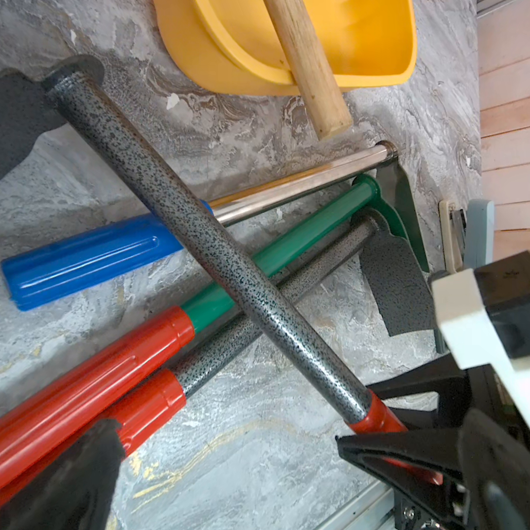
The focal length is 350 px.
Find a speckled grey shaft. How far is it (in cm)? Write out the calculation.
Location: (87, 106)
Edge pixels: (60, 77), (363, 419)
Apparent span = √((363 − 60)² + (419 − 77)²) = 457 px
Actual span ≈ 22.2 cm
Distance from the camera = focal length × actual span ÷ apparent span = 350 × 22.2 ÷ 457 = 17.0 cm
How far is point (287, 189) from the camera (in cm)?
27.8
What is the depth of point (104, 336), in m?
0.202
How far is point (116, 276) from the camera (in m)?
0.190
